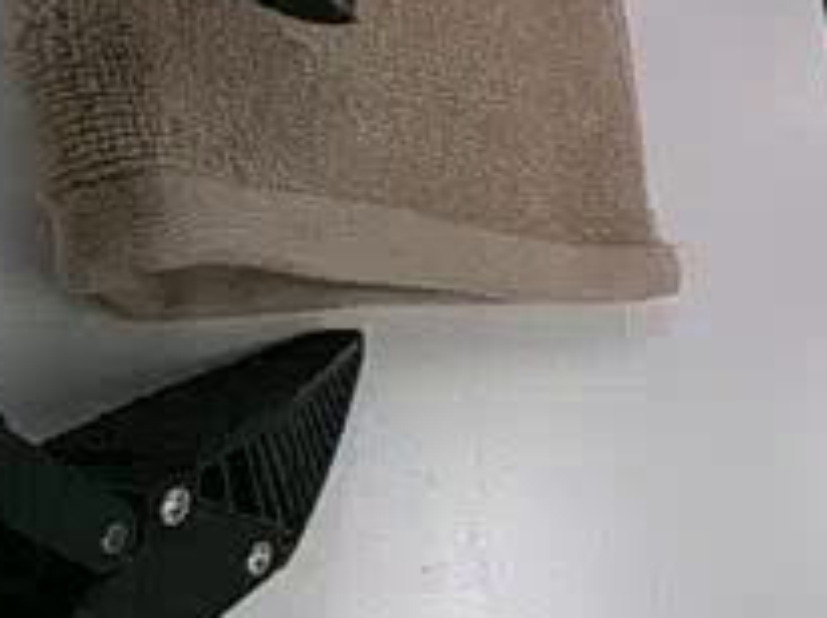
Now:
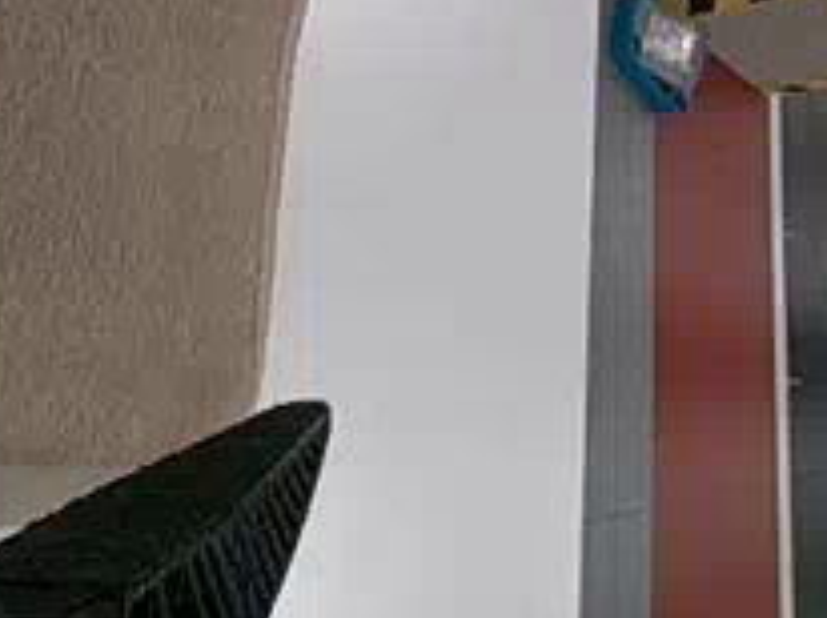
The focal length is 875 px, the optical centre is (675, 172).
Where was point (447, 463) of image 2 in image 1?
[723, 350]
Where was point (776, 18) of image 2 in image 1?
out of view
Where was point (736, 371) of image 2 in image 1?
out of view
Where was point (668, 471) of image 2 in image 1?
out of view
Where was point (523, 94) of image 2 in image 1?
out of view
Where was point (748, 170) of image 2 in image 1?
out of view
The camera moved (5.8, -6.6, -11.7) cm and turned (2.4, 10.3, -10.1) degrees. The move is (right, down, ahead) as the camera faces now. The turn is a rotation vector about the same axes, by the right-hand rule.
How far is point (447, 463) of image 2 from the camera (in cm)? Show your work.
Match in image 1: (723, 350)
Lens distortion: small
Without the rotation = (723, 350) rotated by (-2.4, -10.3, 10.1) degrees = (530, 382)
Parallax in x = 530 - 447 = 83 px
Pixels from centre = 530 - 675 = -145 px
Depth = (focal length × move right - pixels from centre × move ahead) / parallax = (875 × 5.8 - (-145) × (-11.7)) / 83 = (5075 - 1696.5) / 83 = 3378.5 / 83 = 40.7 cm
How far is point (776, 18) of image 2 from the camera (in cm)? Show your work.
Match in image 1: out of view, so can't triangulate
Depth by eye ≈ 246.8 cm
